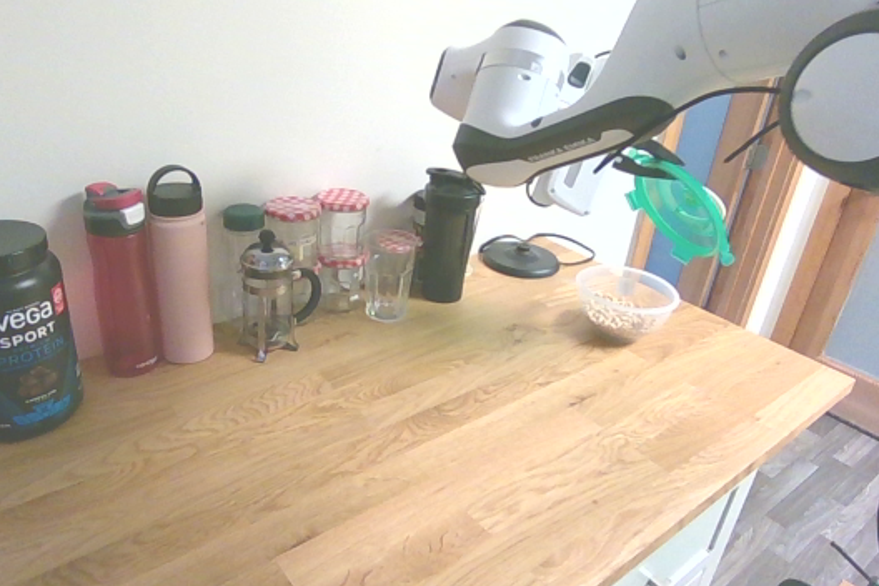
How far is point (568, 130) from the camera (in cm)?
58.5
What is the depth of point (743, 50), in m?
0.463
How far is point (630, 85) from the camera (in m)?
0.531
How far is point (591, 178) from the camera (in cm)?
83.7
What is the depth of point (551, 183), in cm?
83.3
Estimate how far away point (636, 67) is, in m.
0.523
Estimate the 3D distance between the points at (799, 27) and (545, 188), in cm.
41.5
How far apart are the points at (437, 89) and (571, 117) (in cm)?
22.8
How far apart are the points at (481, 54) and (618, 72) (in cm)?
21.2
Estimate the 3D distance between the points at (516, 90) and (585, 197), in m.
0.225
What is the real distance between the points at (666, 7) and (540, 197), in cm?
37.1
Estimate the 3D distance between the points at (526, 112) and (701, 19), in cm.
22.1
